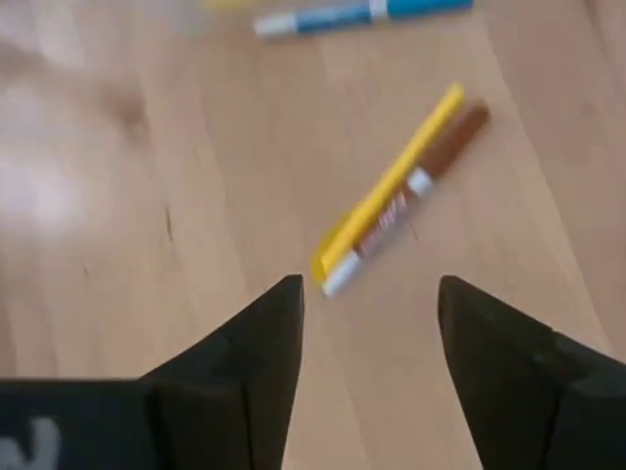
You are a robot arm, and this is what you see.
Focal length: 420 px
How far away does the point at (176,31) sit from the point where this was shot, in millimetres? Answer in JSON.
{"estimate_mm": 314}
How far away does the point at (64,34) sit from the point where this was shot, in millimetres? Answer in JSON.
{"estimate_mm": 359}
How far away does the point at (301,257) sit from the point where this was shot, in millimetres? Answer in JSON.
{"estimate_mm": 266}
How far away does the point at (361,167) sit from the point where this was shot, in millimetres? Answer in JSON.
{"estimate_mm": 255}
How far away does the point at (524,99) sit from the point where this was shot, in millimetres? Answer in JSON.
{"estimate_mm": 222}
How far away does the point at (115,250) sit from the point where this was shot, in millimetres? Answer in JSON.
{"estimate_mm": 324}
